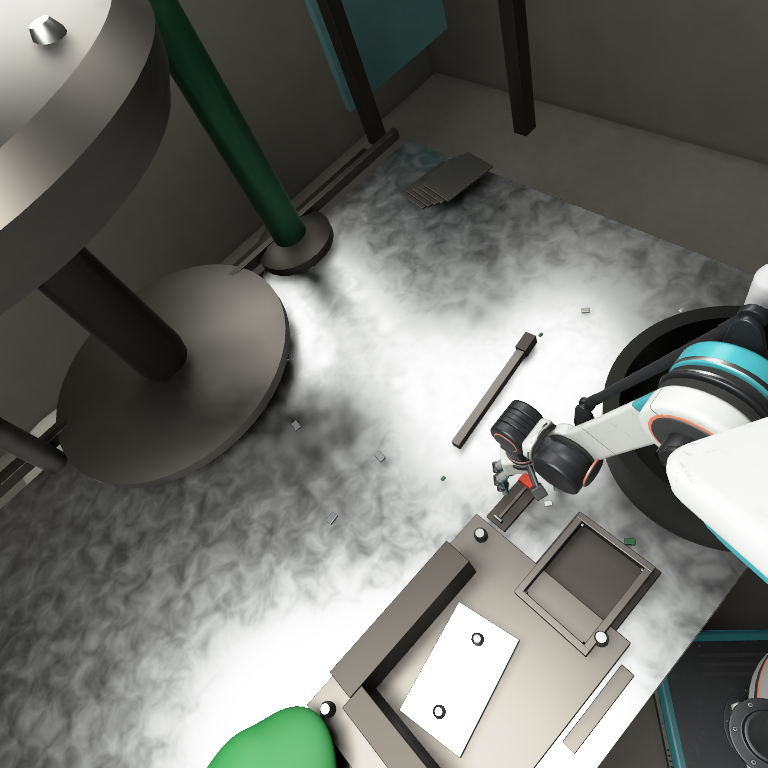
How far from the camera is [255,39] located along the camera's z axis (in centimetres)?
278.5

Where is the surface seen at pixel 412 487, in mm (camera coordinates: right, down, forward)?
(65, 236, 1296)

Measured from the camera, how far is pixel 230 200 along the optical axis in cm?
313.9

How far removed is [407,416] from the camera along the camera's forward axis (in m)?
1.40

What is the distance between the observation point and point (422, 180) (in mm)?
1809

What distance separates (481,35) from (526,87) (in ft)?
5.98

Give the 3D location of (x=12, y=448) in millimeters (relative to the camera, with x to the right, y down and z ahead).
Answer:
(-993, 172, 1516)

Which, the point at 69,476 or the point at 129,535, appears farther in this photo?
the point at 69,476

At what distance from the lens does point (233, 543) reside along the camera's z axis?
1.36m

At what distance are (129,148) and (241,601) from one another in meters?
0.95

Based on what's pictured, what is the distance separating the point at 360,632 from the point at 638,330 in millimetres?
921

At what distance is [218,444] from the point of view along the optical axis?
1.46 m

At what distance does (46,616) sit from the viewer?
1409mm

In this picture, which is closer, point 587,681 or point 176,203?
point 587,681

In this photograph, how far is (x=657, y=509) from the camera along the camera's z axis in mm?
1038

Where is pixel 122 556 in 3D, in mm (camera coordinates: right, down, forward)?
(-661, 436, 1433)

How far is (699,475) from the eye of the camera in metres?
0.26

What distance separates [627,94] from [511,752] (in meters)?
2.88

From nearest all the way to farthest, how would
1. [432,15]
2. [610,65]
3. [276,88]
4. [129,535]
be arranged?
[129,535], [432,15], [610,65], [276,88]

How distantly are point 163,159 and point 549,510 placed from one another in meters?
2.54

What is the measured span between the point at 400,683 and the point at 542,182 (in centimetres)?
251.2

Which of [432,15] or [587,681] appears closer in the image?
[587,681]

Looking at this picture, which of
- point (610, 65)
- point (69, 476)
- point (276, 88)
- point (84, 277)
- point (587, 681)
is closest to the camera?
point (587, 681)
